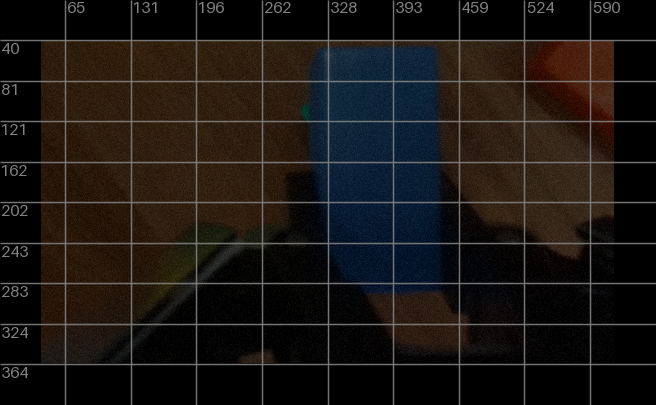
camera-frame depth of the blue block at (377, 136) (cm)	16
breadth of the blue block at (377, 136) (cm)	3
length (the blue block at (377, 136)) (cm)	6
